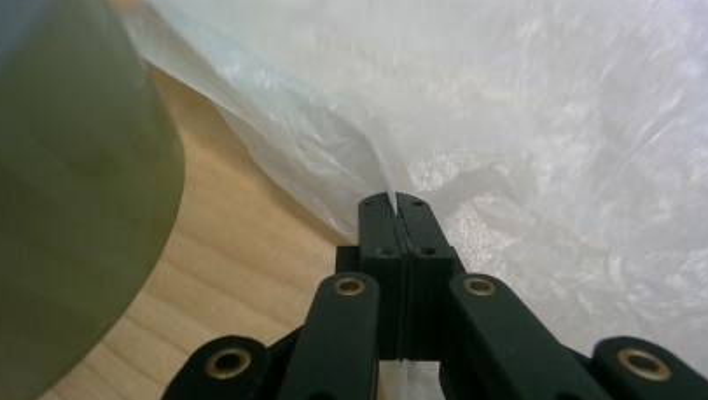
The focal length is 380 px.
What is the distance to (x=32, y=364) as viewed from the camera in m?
0.095

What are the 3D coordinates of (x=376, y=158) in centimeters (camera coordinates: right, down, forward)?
(0.7, -1.3, 11.5)

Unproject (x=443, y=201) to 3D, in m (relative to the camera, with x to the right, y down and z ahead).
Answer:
(0.025, 0.001, 0.108)

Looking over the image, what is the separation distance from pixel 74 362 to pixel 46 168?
59mm

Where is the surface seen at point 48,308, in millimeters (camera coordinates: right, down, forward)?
(-73, 26, 90)

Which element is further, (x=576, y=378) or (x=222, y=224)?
(x=222, y=224)

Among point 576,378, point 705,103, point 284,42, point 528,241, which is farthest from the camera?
point 284,42

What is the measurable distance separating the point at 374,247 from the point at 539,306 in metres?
0.045

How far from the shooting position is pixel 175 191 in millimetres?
131

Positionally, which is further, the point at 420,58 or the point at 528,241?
the point at 420,58

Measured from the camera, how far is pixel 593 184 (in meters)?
0.107

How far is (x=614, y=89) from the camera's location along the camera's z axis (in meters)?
0.134

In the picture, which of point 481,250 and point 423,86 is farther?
point 423,86

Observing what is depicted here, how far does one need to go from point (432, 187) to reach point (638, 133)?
0.068 m

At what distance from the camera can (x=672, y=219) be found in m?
0.096

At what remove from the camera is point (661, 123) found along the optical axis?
0.117 metres

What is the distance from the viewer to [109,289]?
0.106 meters

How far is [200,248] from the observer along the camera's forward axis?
0.123m

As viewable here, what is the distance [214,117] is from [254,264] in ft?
0.230

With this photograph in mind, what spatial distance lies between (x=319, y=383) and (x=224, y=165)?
0.108m

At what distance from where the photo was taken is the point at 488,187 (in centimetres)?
10.8

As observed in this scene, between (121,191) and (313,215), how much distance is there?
5.3 cm

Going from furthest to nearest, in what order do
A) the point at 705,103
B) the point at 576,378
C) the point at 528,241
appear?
the point at 705,103, the point at 528,241, the point at 576,378
